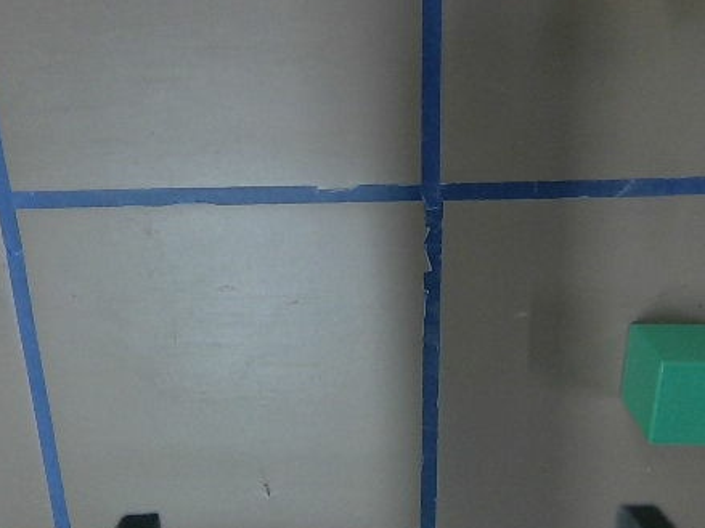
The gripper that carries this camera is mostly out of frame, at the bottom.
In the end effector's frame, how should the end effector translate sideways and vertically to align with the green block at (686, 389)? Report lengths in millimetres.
172 mm right / 35 mm down
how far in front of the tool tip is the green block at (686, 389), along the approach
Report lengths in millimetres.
223 mm
